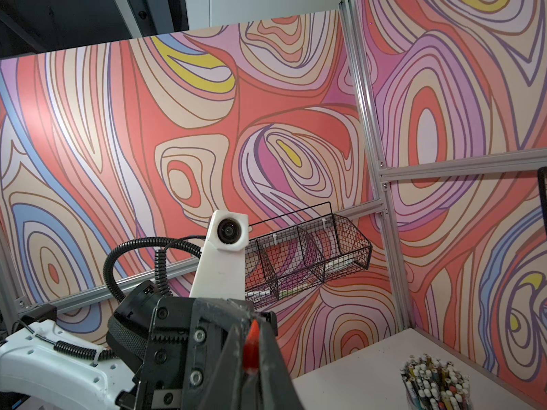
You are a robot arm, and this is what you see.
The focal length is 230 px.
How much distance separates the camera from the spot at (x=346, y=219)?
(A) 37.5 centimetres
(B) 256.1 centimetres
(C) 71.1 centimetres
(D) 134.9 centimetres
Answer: (C)
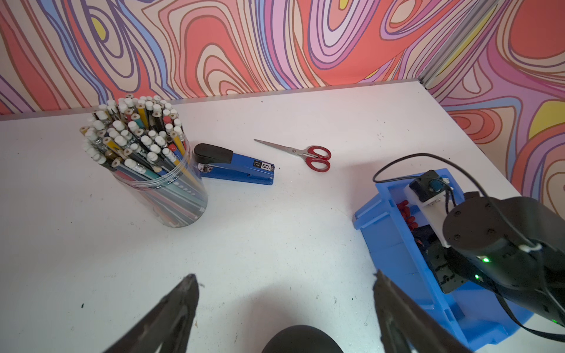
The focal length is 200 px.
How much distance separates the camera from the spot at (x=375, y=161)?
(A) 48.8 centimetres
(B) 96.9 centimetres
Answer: (A)
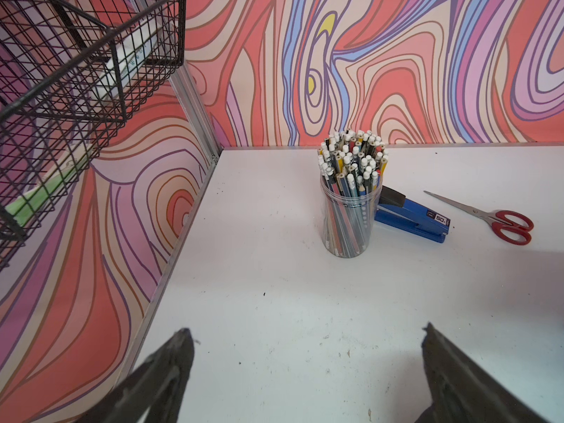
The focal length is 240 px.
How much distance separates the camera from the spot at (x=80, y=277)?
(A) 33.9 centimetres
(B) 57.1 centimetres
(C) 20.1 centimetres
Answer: (A)
